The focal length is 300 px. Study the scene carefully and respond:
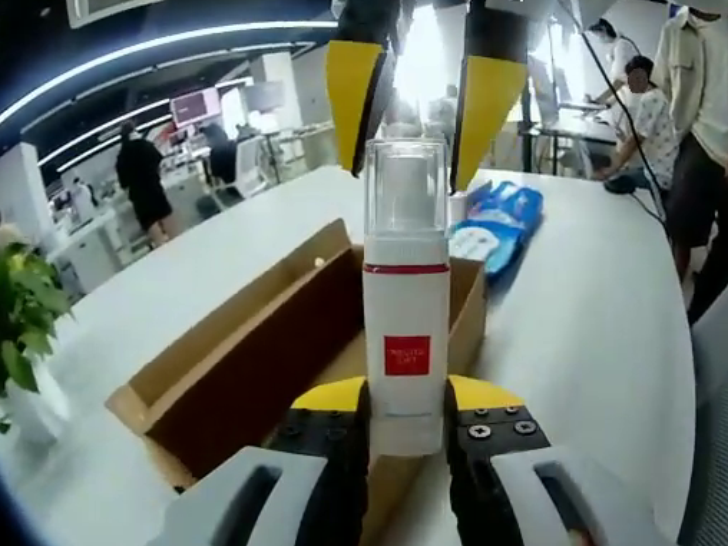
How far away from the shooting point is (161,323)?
17.60 inches

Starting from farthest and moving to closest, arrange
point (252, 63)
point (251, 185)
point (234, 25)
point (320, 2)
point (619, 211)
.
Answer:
point (252, 63)
point (320, 2)
point (234, 25)
point (251, 185)
point (619, 211)

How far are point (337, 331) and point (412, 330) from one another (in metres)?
0.24

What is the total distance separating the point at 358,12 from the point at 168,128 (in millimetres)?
6418

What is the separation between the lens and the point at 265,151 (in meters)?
3.50

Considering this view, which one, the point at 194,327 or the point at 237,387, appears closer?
the point at 237,387

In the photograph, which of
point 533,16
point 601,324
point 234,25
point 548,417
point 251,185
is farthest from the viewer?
point 234,25

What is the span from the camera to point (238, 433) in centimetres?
23.0

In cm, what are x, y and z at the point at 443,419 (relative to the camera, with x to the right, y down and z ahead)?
(2.9, 5.7, 10.5)

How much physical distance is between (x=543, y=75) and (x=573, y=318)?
1021 millimetres

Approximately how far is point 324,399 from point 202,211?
2973 mm

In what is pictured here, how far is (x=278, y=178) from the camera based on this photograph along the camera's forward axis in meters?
3.93

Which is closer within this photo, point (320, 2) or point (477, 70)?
point (477, 70)

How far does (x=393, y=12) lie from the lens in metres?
0.08

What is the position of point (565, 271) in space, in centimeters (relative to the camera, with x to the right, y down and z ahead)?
(27.2, 0.3, 34.6)

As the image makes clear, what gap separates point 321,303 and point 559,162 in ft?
7.85

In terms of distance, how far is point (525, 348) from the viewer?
26.8 cm

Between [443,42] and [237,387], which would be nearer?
[237,387]

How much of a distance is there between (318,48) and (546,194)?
253.64 inches

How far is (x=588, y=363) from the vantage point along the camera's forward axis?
8.82 inches

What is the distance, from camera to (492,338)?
292mm

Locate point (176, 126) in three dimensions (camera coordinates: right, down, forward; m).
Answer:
(-1.992, -1.403, 2.405)

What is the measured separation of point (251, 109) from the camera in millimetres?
3001
